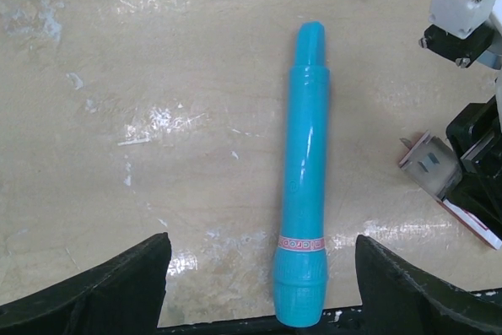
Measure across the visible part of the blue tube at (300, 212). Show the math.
Real span ≈ 23.0 cm
Endpoints: (300, 327), (302, 25)
Span in the image = sqrt((302 - 300)^2 + (327 - 25)^2) = 302 px
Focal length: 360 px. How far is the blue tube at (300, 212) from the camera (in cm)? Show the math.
Depth = focal length * real span / span in the image = 360 * 23.0 / 302 = 27.4 cm
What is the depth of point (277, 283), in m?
0.28
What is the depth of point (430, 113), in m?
0.31
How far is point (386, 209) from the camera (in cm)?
31.8
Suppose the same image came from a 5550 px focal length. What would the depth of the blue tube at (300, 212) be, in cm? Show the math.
Depth = focal length * real span / span in the image = 5550 * 23.0 / 302 = 422.7 cm
